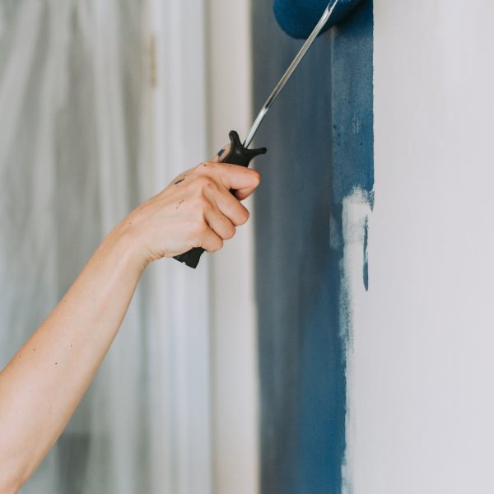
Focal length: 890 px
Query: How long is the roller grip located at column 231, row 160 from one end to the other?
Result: approximately 12 cm
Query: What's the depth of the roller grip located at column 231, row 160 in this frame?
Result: approximately 84 cm
